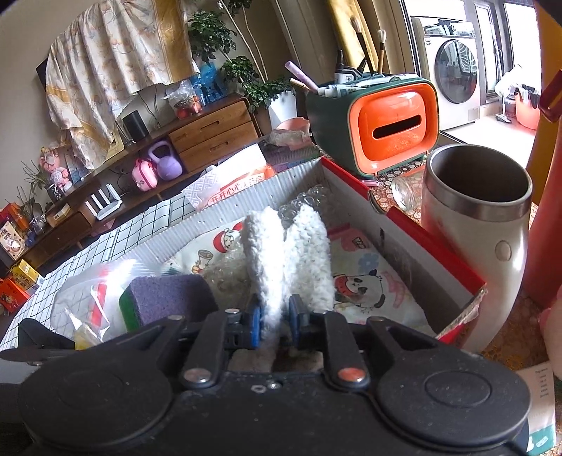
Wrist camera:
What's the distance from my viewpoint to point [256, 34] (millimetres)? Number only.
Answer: 1272
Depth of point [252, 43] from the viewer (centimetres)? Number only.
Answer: 130.0
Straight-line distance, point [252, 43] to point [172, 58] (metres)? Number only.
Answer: 0.517
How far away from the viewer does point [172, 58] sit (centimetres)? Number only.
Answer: 128.4
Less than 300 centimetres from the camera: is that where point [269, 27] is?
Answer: Yes
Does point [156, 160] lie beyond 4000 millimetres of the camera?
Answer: No
